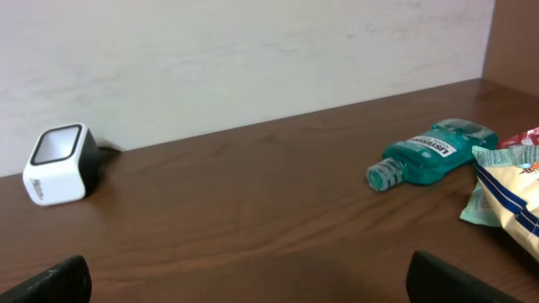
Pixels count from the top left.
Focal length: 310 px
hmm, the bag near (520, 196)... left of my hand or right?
right
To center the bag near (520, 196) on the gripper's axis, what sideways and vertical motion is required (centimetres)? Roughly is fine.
right by 21 / down by 4
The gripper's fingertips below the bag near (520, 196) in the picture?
yes
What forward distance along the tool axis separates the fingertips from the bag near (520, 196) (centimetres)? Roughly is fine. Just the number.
14
